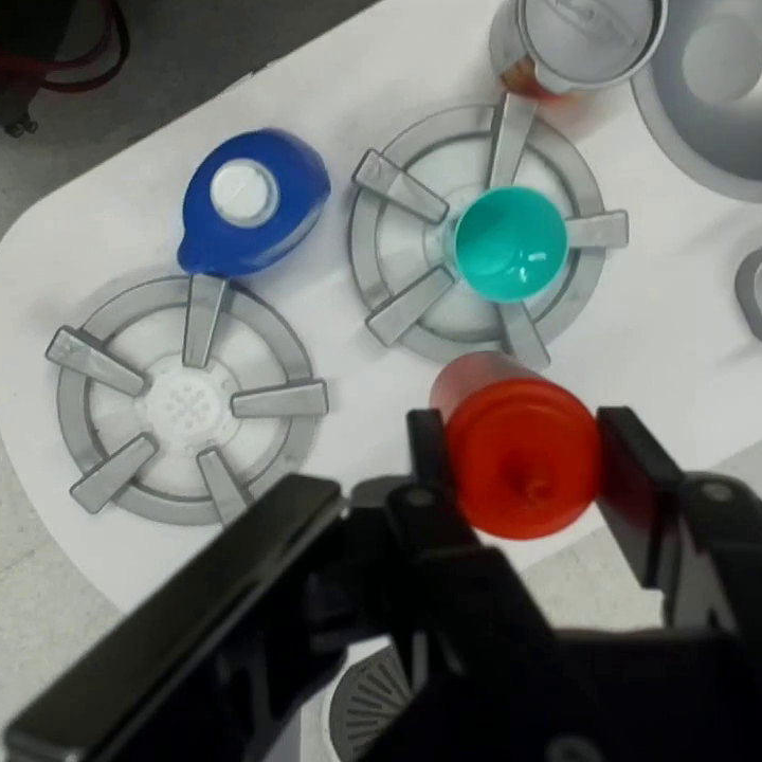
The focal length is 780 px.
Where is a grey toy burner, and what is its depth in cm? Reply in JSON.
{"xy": [192, 393], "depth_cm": 39.7}
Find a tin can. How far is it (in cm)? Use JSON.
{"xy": [573, 46], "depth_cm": 33.4}
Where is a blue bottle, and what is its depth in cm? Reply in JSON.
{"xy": [257, 194], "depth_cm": 26.9}
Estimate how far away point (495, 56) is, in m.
0.377
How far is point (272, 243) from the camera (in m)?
0.312
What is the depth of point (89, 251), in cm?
39.2
